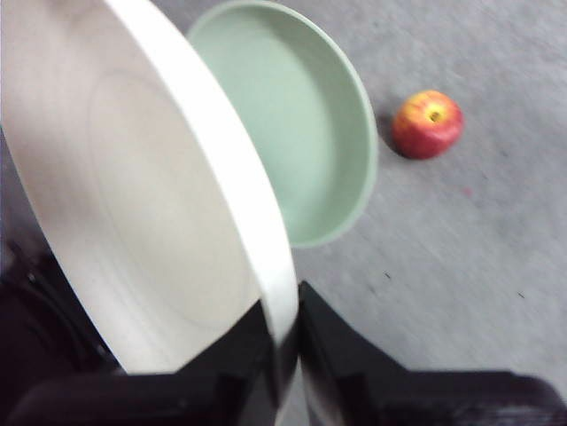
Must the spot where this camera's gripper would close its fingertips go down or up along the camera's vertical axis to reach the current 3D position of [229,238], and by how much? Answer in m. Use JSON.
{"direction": "up", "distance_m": 0.021}

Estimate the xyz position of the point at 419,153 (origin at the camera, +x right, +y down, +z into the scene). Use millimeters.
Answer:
(143, -67, 446)

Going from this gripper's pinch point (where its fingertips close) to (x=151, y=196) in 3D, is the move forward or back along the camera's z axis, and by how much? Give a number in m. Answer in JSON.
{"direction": "forward", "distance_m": 0.034}

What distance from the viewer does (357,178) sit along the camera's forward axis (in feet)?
0.920

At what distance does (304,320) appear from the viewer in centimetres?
10.4

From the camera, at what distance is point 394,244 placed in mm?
433

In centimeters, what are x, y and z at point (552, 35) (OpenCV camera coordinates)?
(40.6, -27.5, 62.3)

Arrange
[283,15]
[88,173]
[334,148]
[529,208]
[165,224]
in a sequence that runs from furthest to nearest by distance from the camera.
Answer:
[529,208] > [334,148] > [283,15] > [88,173] > [165,224]

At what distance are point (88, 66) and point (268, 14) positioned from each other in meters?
0.167

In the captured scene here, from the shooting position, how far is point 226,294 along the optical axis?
150 mm

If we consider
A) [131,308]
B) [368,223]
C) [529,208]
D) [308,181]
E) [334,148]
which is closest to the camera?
[131,308]

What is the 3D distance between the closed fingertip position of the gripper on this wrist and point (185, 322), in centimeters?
8.0

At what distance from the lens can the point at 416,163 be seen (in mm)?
475

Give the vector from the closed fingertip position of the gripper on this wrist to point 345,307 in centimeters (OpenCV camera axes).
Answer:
(5.3, 6.3, 27.4)

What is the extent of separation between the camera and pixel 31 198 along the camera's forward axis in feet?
0.669

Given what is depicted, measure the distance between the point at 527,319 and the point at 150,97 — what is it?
46.3 cm

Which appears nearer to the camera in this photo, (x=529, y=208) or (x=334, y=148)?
(x=334, y=148)

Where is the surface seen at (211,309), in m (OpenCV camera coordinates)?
(-0.032, 0.039, 0.164)

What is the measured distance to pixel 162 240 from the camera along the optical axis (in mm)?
168

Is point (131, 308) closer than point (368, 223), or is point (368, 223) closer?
point (131, 308)

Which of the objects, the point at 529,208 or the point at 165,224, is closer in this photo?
the point at 165,224

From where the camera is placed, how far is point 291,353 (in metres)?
0.107

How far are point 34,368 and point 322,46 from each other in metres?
0.326

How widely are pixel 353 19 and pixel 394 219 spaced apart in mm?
278

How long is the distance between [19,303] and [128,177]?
236mm

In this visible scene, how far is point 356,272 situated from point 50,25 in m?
0.337

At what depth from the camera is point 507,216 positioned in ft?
1.578
